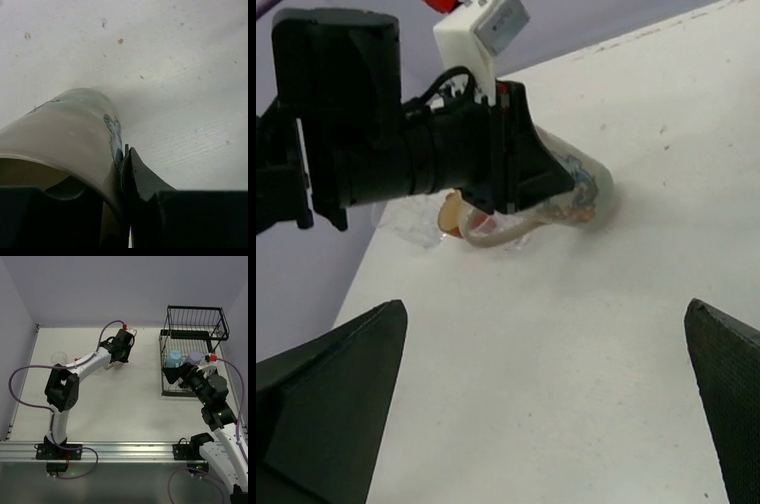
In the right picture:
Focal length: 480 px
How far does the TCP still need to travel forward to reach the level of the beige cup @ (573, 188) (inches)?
8.7 in
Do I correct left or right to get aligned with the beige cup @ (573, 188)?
right
